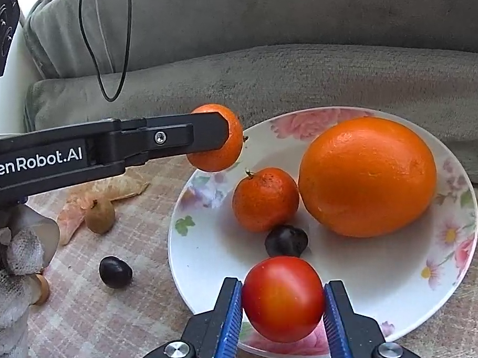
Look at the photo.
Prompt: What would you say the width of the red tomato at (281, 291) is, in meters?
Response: about 0.029m

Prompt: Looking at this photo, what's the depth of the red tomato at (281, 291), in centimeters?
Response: about 10.8cm

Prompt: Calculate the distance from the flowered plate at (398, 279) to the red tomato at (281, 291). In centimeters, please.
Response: about 7.4cm

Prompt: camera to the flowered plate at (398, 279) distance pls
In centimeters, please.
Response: about 15.3cm

